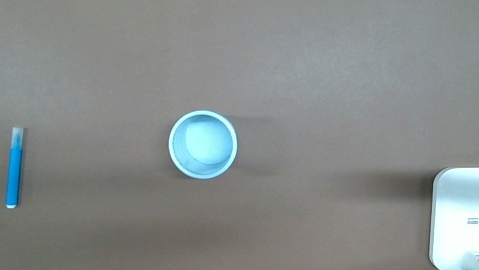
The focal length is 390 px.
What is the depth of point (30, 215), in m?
0.64
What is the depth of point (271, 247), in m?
0.63
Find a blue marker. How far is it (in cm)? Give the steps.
Location: (18, 132)
Endpoints: (11, 208), (18, 127)
Span in the image = sqrt((18 - 11)**2 + (208 - 127)**2) = 81 px
Actual span ~ 13.2 cm
Distance = focal length * actual span / span in the image = 390 * 13.2 / 81 = 63.6 cm
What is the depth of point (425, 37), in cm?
56.9
